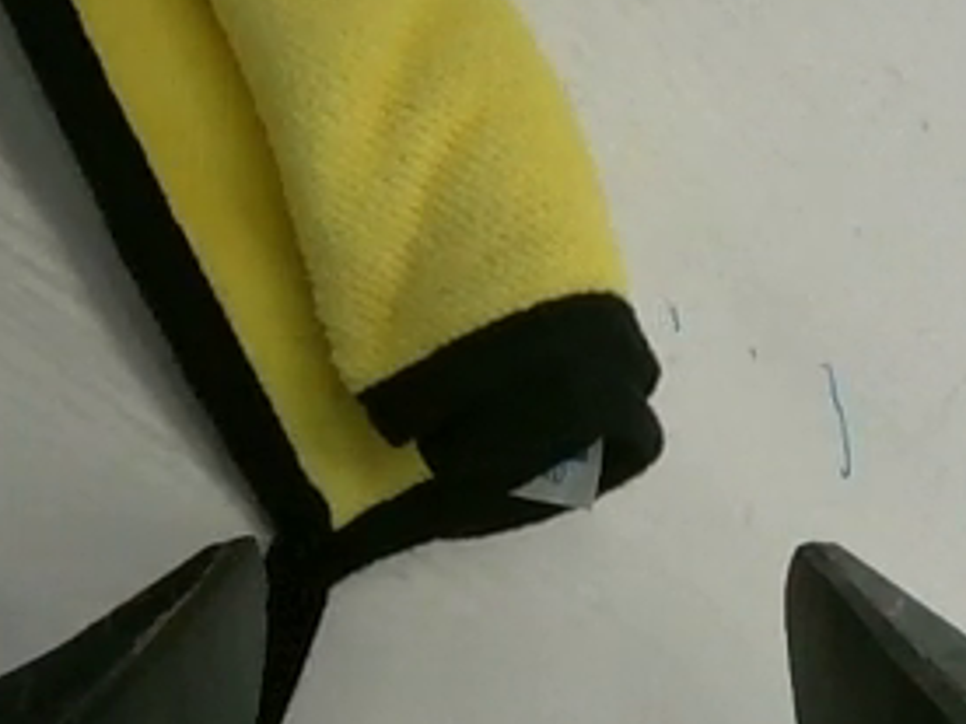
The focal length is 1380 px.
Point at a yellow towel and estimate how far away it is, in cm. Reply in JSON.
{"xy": [316, 120], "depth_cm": 19.6}
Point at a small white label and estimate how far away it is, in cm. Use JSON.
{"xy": [572, 480], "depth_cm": 21.8}
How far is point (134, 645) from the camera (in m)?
0.111
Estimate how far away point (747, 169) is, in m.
0.271
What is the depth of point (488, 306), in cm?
19.8
